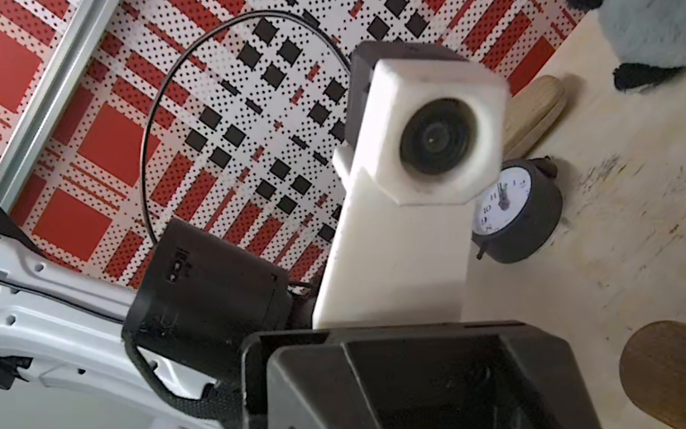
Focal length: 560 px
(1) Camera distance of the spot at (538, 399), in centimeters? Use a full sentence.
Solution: Along the camera's viewing axis, the spot at (538, 399) is 14.6 centimeters out.
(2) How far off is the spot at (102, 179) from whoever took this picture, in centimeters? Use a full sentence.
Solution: From where the picture was taken, the spot at (102, 179) is about 62.6 centimeters away.
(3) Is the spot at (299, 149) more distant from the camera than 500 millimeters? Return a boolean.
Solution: True
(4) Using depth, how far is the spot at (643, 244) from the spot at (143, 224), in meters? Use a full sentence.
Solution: The vector from the spot at (643, 244) to the spot at (143, 224) has a length of 0.518 meters.
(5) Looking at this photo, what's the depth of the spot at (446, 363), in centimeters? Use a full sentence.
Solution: Relative to the camera, the spot at (446, 363) sits at a depth of 16.1 centimeters.
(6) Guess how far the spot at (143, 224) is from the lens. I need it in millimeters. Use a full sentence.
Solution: Along the camera's viewing axis, the spot at (143, 224) is 660 millimeters out.
